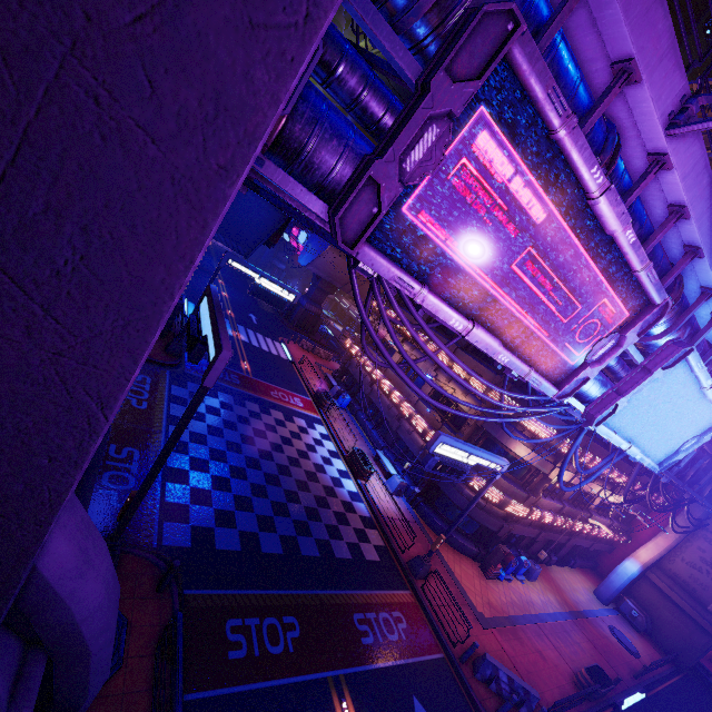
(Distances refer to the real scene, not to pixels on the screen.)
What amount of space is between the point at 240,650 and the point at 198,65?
13.2 m

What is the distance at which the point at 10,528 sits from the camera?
3496 millimetres

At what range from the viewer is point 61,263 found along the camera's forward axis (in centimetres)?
271

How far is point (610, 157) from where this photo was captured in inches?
238

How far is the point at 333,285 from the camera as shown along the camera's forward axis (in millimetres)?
48094

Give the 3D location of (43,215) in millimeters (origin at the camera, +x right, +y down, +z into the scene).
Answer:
(-2229, -1005, 2543)

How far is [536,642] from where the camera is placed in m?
18.5

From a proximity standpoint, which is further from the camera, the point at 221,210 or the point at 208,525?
the point at 208,525

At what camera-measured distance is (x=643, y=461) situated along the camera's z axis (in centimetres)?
1255

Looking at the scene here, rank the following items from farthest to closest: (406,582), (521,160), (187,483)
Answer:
(406,582) > (187,483) > (521,160)

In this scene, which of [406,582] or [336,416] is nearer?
[406,582]

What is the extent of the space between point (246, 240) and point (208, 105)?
20.6 meters

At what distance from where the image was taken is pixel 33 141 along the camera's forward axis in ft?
7.74

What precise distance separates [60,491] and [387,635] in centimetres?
1437

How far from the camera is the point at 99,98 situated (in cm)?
239

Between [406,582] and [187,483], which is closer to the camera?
[187,483]

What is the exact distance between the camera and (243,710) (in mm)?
9023

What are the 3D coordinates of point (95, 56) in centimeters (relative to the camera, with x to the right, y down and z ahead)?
(-168, -193, 229)

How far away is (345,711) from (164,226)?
13.7m

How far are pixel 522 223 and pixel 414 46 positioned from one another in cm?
289

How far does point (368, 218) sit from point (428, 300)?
169 cm

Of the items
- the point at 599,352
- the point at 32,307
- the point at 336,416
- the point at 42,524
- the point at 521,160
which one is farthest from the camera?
the point at 336,416

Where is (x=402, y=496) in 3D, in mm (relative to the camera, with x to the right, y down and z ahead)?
(3068, 9352, 23656)
